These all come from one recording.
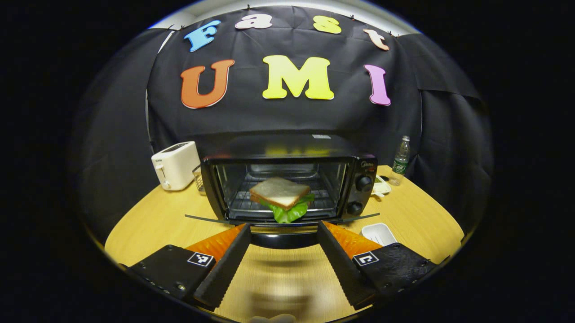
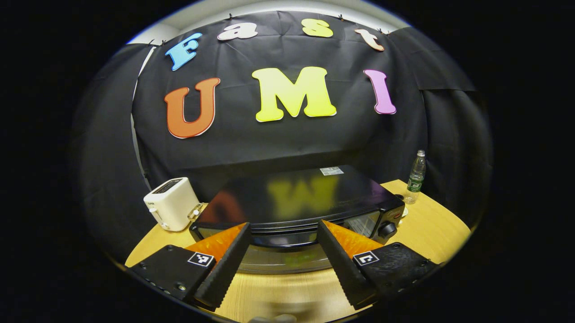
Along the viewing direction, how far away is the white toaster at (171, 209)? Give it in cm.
30.0
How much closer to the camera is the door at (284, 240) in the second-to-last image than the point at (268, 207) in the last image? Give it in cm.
5.1
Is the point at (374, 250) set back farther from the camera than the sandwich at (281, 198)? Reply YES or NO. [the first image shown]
NO
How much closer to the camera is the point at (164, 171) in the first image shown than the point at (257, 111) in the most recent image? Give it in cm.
14.9
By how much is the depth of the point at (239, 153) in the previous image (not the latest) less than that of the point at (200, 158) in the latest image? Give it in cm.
27.1
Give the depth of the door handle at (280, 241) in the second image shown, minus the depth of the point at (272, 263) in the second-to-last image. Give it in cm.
-6.6
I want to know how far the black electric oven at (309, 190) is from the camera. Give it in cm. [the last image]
22.0
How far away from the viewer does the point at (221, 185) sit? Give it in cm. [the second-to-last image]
24.5
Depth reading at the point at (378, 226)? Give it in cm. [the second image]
14.9
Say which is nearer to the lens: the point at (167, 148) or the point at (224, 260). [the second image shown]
point at (224, 260)
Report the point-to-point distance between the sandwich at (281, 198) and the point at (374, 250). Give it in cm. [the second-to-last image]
21.6
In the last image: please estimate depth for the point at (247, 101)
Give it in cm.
47.7
